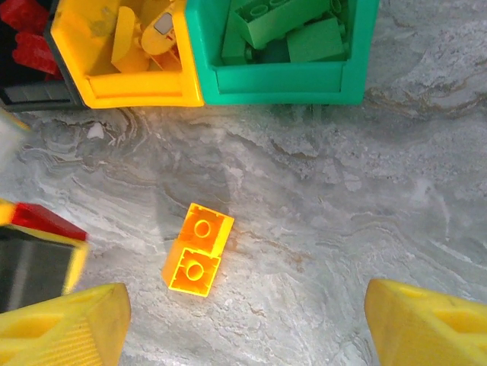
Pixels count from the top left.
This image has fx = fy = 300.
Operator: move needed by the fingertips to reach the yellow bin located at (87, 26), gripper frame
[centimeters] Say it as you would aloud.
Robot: fourteen centimetres left, nine centimetres up, twenty-three centimetres forward
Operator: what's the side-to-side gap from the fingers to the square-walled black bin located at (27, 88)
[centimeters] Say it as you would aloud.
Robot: twenty-two centimetres left
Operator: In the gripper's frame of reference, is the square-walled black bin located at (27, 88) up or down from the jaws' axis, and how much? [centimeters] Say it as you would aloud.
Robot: three centimetres up
